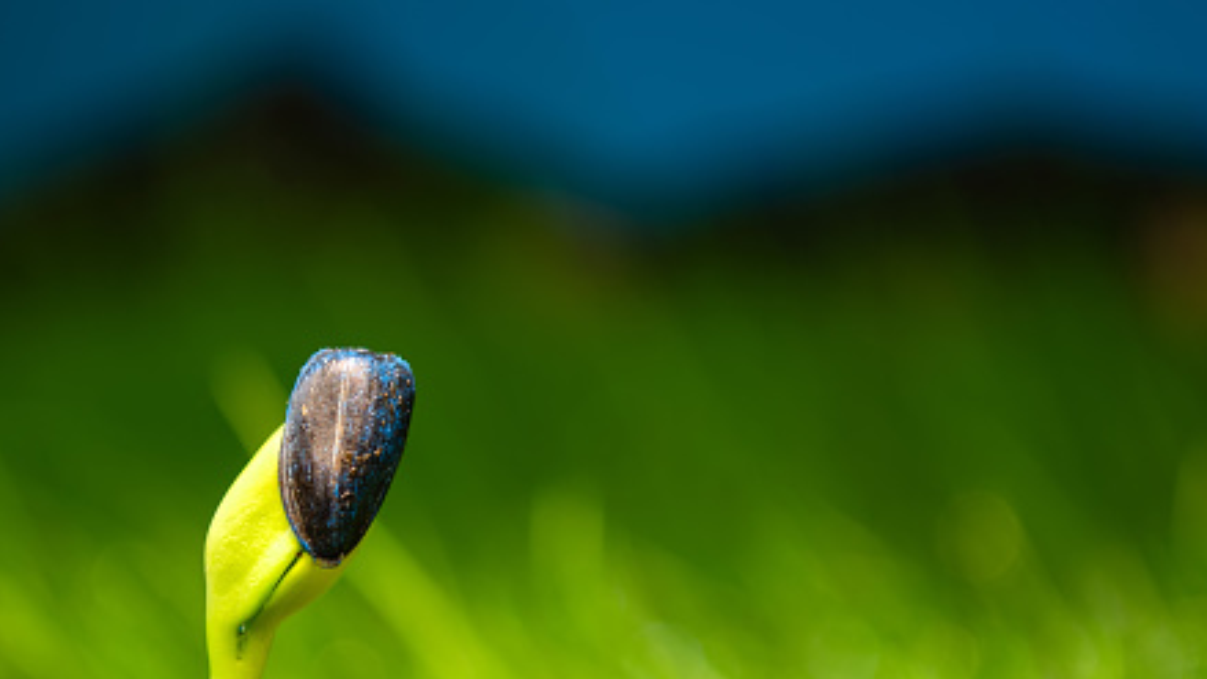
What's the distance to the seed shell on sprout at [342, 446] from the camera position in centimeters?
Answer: Somewhere near 11.0 cm.
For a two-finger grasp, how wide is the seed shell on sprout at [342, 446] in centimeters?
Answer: About 0.6 cm across.
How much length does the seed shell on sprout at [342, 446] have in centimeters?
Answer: 1.0 cm end to end.
